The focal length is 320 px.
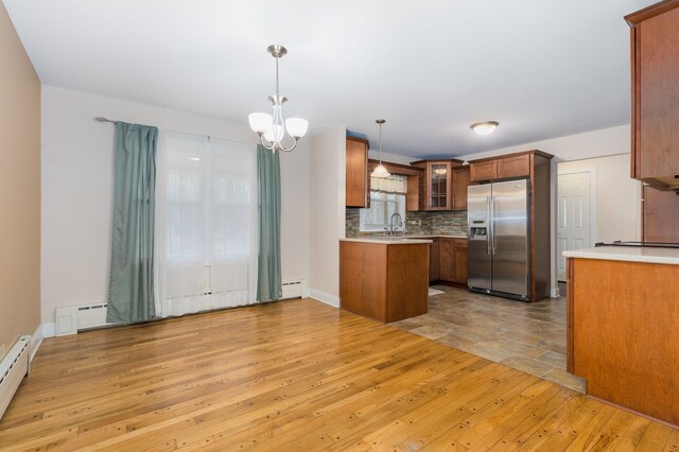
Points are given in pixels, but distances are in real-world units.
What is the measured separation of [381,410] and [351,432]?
0.29m

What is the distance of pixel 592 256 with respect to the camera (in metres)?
2.04

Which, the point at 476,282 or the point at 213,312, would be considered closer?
the point at 213,312

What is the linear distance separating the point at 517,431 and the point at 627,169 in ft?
20.7

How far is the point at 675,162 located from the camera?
74.7 inches

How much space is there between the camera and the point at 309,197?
200 inches

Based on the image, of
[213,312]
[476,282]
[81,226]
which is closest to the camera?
[81,226]

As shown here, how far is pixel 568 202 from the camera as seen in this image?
6.65 meters

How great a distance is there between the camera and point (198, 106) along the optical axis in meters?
3.82

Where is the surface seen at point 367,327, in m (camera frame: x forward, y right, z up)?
(3.63, 0.32, -1.14)

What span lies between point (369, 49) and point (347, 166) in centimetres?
226

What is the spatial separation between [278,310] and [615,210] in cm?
636

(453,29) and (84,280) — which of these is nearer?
(453,29)

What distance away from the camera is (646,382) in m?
1.89

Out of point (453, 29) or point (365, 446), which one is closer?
point (365, 446)

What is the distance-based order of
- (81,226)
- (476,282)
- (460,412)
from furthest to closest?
(476,282) > (81,226) > (460,412)

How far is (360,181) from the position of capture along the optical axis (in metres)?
4.83

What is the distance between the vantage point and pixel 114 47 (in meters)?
2.54

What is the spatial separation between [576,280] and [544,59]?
5.97ft

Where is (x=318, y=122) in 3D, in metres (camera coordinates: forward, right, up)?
(4.36, -0.28, 1.39)

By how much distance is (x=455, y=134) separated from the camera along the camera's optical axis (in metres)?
4.85

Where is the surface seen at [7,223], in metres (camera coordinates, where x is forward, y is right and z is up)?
(2.23, -2.29, 0.02)

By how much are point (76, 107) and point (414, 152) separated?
497 centimetres
